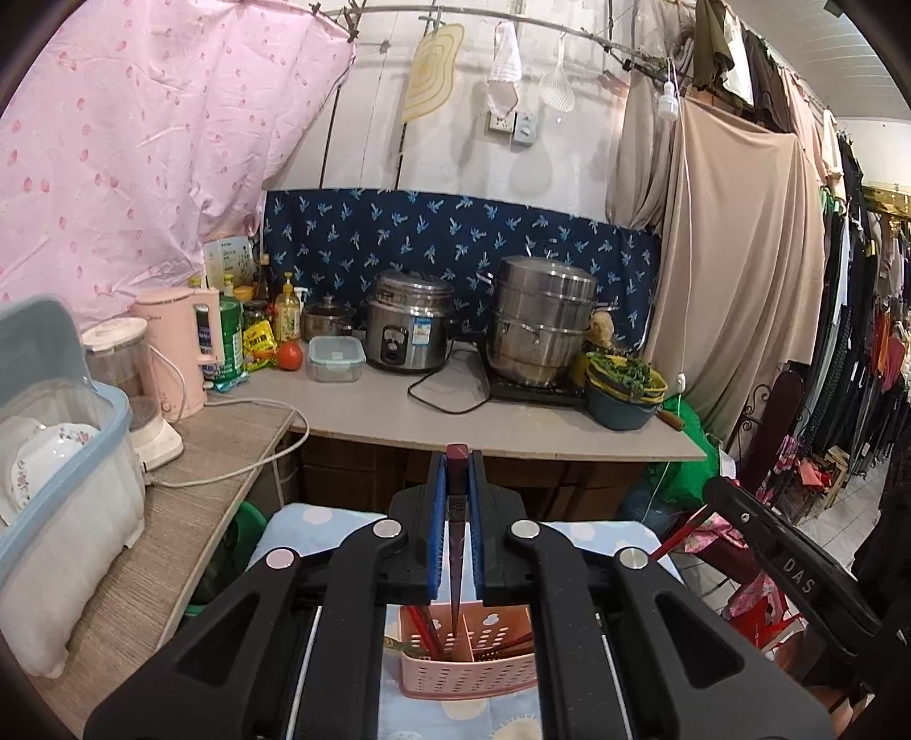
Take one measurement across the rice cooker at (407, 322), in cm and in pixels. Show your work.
True span: about 22.5 cm
Edge pixels: (367, 318), (448, 327)
Span in the image = sqrt((448 - 367)^2 + (327 - 318)^2) = 81 px
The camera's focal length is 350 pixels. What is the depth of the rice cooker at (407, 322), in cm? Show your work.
Depth = focal length * true span / span in the image = 350 * 22.5 / 81 = 97.2 cm
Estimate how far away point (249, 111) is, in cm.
66.1
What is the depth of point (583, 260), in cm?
114.6
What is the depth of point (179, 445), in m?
0.44
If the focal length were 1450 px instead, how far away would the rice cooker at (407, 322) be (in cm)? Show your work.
Depth = focal length * true span / span in the image = 1450 * 22.5 / 81 = 402.8 cm
